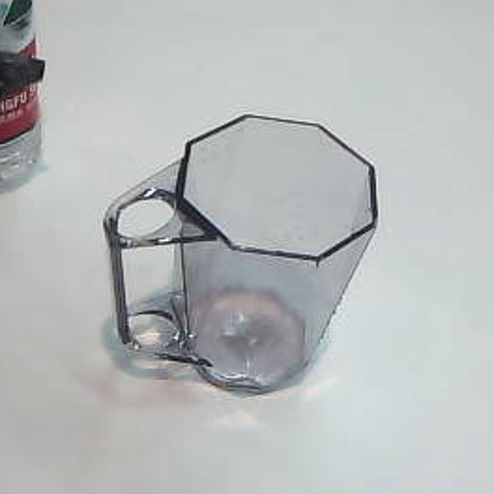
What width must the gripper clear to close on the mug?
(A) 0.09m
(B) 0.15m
(A) 0.09m
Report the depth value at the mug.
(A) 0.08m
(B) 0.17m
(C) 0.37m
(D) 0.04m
(C) 0.37m
